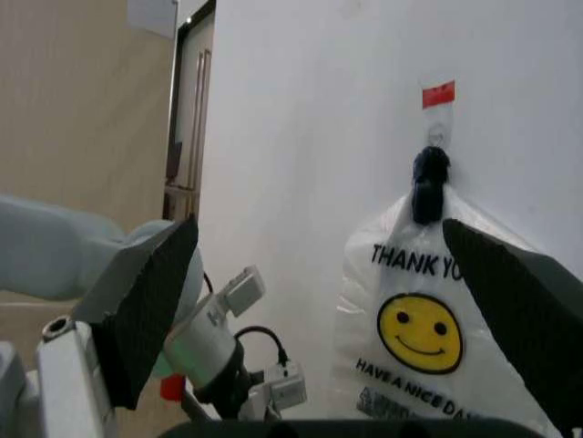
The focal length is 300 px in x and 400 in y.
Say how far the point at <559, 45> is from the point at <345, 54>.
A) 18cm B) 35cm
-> B
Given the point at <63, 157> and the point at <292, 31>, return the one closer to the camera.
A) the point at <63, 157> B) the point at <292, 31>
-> B
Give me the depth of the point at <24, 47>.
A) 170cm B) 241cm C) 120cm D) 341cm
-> A
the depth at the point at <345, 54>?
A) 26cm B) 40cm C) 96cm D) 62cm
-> D
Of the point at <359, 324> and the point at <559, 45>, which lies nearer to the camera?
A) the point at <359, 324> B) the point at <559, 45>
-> B
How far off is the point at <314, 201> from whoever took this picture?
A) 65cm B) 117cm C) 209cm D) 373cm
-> A
